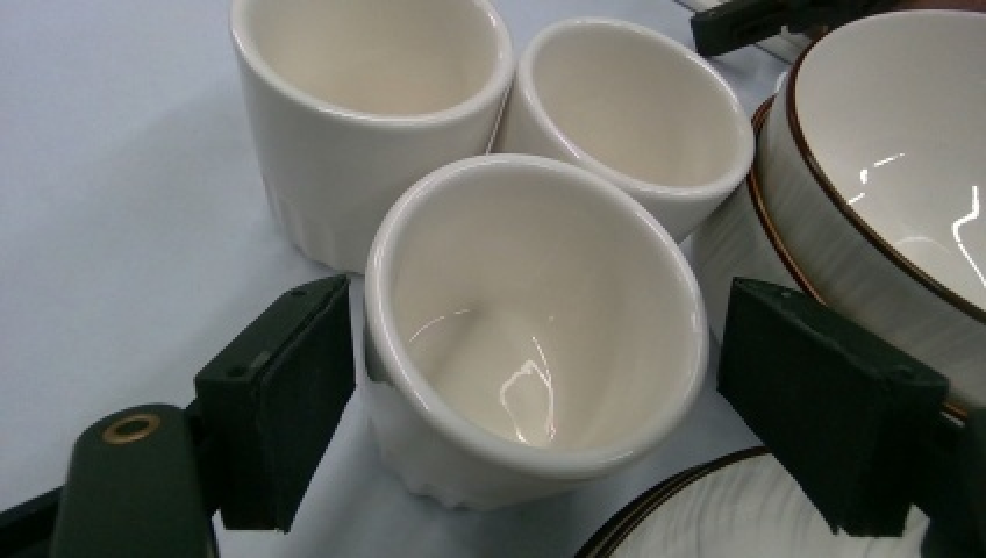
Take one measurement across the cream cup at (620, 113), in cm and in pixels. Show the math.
Real size ≈ 6.0 cm
Edges: (518, 63), (744, 174)
Apparent size = √((744 - 518)² + (174 - 63)²) = 252 px
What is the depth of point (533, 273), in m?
0.126
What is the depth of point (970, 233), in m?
0.144
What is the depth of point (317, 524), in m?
0.123
